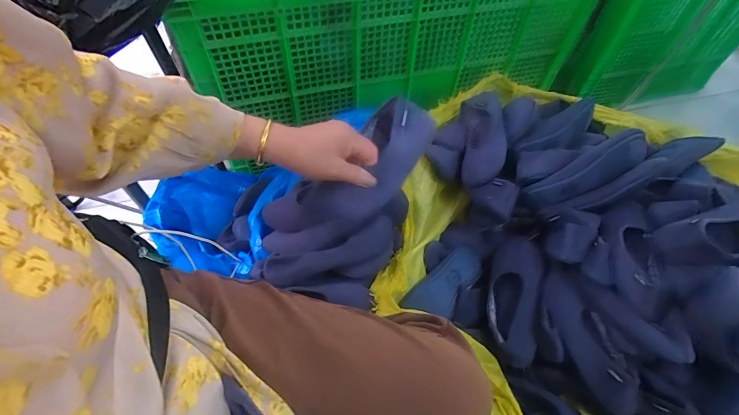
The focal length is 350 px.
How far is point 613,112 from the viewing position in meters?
0.90

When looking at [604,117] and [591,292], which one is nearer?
[591,292]

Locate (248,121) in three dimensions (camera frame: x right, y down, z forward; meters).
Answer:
(-0.134, -0.096, 0.392)

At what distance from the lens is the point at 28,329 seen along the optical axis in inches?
5.82

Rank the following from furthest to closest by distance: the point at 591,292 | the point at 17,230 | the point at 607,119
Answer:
1. the point at 607,119
2. the point at 591,292
3. the point at 17,230

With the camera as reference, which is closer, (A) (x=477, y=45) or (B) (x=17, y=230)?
(B) (x=17, y=230)

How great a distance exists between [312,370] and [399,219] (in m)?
0.50

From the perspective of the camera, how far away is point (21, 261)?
156mm

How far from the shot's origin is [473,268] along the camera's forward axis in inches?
29.26

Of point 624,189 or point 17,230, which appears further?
point 624,189

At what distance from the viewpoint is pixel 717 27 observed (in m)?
1.21

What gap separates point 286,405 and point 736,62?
2.42 meters

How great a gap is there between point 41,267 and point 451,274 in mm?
657

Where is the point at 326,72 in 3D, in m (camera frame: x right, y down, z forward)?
(-0.103, -0.326, 0.847)

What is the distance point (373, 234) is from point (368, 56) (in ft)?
1.44

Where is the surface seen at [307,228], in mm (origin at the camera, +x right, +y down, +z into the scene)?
(-124, 43, 708)

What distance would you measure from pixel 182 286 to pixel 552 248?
664 mm

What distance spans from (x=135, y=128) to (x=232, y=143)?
8.7cm

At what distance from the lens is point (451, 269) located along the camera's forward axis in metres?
0.73

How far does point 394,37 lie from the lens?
0.83 metres

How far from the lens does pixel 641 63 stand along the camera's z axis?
48.03 inches

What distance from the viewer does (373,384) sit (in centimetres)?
31.7

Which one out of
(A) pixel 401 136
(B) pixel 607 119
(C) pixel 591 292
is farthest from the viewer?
(B) pixel 607 119
